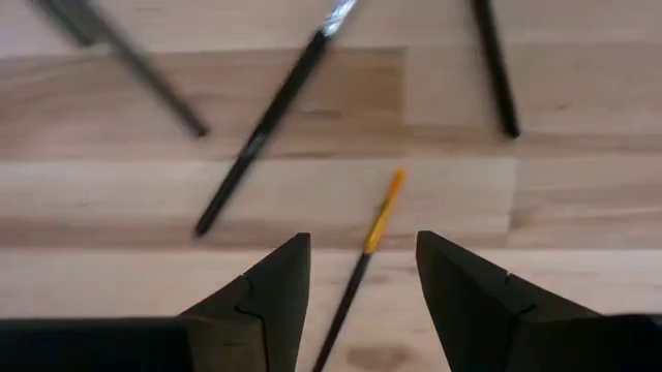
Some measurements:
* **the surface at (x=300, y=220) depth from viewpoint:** 6.0 inches
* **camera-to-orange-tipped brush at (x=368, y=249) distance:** 6.1 inches
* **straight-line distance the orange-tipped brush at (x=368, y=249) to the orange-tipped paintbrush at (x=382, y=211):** 0.8 inches
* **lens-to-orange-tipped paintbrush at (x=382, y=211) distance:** 5.8 inches
